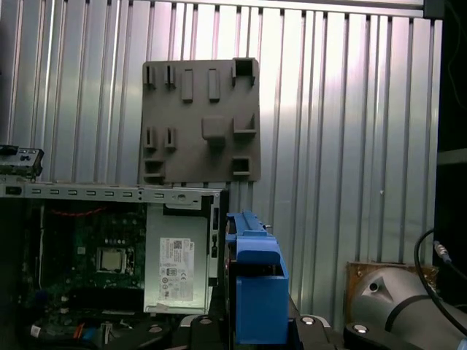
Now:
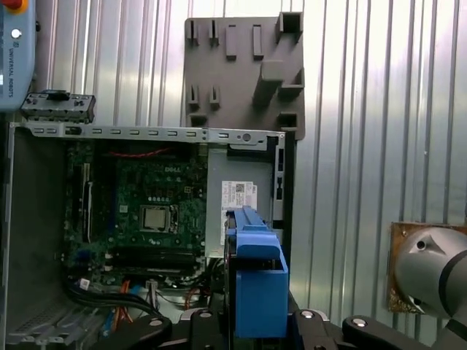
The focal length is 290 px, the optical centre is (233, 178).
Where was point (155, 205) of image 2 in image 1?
[112, 247]
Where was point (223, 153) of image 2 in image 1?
[161, 211]
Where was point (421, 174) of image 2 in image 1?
[377, 214]
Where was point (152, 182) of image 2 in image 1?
[109, 224]
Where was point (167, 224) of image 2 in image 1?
[123, 265]
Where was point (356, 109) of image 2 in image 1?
[312, 152]
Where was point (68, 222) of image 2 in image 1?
[26, 264]
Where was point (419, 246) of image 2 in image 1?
[372, 288]
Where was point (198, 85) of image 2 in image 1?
[154, 129]
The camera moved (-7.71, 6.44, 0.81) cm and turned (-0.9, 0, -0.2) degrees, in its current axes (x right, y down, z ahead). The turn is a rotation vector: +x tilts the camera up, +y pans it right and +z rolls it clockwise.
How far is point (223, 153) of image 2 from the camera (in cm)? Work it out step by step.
In image 1: (161, 211)
Lens distortion: small
Corrected for the turn = (161, 211) rotated by (0.9, 0, 0.2) degrees = (161, 206)
Disparity in x = 161 - 223 = -62 px
Pixels from centre = 161 - 233 = -72 px
Depth = (focal length * move right - pixels from centre * move ahead) / disparity = (290 * (-7.71) - (-72) * 0.81) / (-62) = (-2235.9 - (-58.32)) / (-62) = -2177.58 / (-62) = 35.1 cm
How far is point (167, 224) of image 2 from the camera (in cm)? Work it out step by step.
In image 1: (123, 265)
Lens distortion: small
Corrected for the turn = (123, 265) rotated by (0.9, 0, 0.2) degrees = (123, 260)
Disparity in x = 123 - 167 = -44 px
Pixels from centre = 123 - 233 = -110 px
Depth = (focal length * move right - pixels from centre * move ahead) / disparity = (290 * (-7.71) - (-110) * 0.81) / (-44) = (-2235.9 - (-89.1)) / (-44) = -2146.8 / (-44) = 48.8 cm
